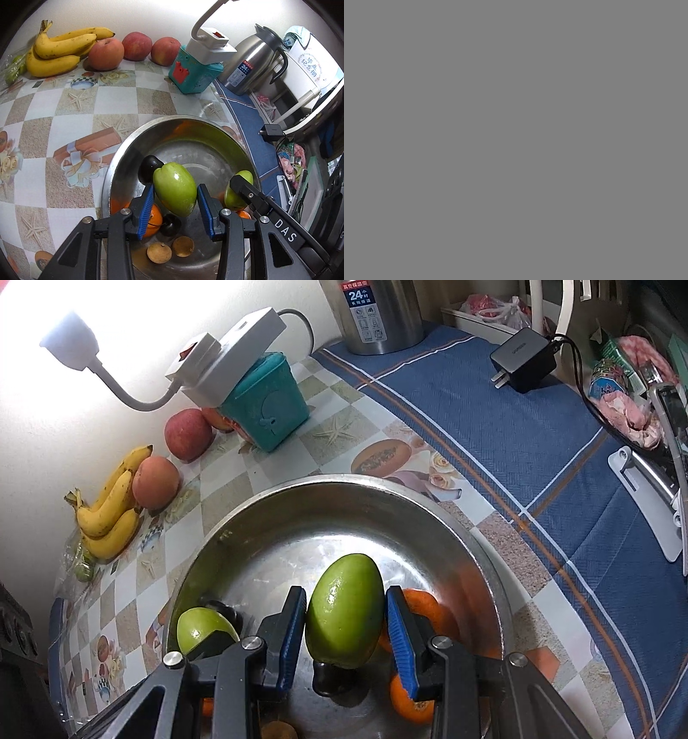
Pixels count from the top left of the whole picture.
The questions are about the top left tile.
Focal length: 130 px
distance from the surface at (257, 71) to the shiny steel bowl at (129, 150)? (Unit: cm)
Answer:
42.1 cm.
Depth check: which is nearer the camera, the shiny steel bowl at (129, 150) or the surface at (135, 74)?
Answer:
The shiny steel bowl at (129, 150).
Depth estimate for the surface at (214, 141), please. (Unit: cm)
Answer:
20.4 cm.
Give me the direct distance from the surface at (154, 172) to the surface at (128, 215). (Unit: cm)
Answer:
5.0 cm.
Can you tell how far the surface at (128, 215) is from the camera? (Unit: cm)
Answer:
7.1 cm.
Find the distance between the surface at (158, 146) and the surface at (214, 141). (Unit: cm)
Answer:
9.2 cm.
